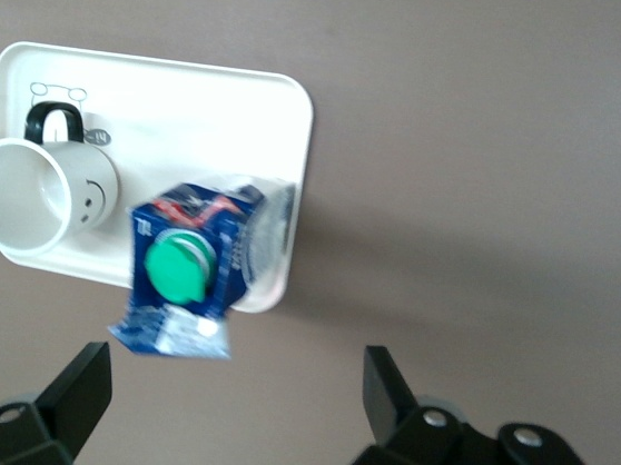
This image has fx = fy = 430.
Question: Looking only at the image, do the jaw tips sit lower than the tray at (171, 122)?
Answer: yes

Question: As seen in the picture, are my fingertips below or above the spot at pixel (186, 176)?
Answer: below

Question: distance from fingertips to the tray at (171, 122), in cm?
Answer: 28.1

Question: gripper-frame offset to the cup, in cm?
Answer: 21.3 left, then 3.7 up, then 25.8 forward

